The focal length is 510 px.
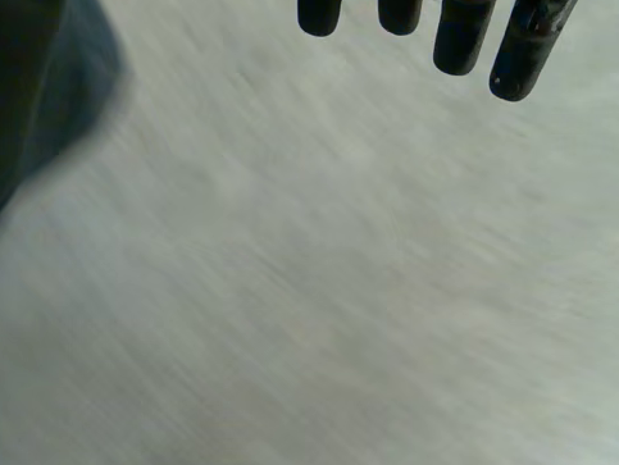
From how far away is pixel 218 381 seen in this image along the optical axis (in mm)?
801

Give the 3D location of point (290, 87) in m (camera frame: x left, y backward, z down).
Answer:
(0.024, -0.622, -0.180)

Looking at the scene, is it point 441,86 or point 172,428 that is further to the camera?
point 172,428

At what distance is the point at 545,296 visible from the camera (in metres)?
0.78

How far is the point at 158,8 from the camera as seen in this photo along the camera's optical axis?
57.1 cm

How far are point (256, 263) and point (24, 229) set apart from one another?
1.035 ft

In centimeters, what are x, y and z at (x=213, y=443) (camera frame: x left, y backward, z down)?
(16.1, -85.3, 35.3)

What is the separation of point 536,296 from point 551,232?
0.354ft

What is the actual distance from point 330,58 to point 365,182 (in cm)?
17.0

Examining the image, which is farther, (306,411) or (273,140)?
(306,411)

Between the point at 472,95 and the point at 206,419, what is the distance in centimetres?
63.9

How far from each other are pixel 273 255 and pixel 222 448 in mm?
375

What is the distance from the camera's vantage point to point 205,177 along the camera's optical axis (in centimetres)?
66.1

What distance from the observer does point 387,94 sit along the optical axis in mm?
635

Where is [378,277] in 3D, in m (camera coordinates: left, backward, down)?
(-0.101, -0.746, 0.065)

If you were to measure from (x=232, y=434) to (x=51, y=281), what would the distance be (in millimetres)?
384

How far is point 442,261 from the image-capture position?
2.441 feet

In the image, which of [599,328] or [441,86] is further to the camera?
[599,328]

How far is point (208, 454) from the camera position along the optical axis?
862 millimetres

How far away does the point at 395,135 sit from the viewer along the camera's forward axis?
659 mm

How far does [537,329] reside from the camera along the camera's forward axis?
2.656ft
